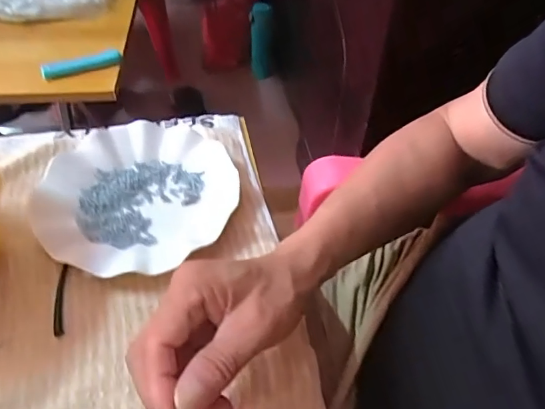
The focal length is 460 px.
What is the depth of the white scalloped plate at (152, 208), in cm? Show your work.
Edge pixels: (30, 199), (240, 199)
Actual size: about 19.9 cm
Size in pixels = 240 - 30 = 210 px
Distance = focal length * actual size / size in pixels = 460 * 19.9 / 210 = 43.6 cm
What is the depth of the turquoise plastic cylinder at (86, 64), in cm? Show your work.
Edge pixels: (41, 73), (122, 56)
Actual size: about 10.8 cm
Size in pixels = sqrt((122 - 41)^2 + (73 - 56)^2) = 83 px
Distance = focal length * actual size / size in pixels = 460 * 10.8 / 83 = 59.9 cm
